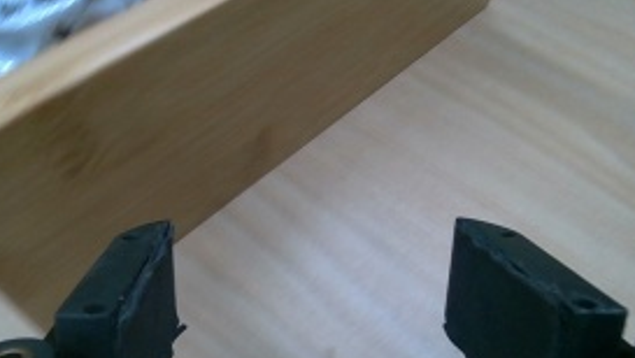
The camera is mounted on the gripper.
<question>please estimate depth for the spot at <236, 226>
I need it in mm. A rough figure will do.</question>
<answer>163 mm.</answer>
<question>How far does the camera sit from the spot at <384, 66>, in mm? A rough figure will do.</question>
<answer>199 mm.</answer>
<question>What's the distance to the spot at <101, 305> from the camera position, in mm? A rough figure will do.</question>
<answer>65 mm.</answer>
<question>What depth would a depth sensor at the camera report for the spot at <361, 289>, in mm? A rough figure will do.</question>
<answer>154 mm.</answer>
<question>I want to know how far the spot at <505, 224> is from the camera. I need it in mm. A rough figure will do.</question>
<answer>173 mm.</answer>
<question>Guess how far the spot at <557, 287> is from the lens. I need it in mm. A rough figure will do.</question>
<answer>74 mm.</answer>
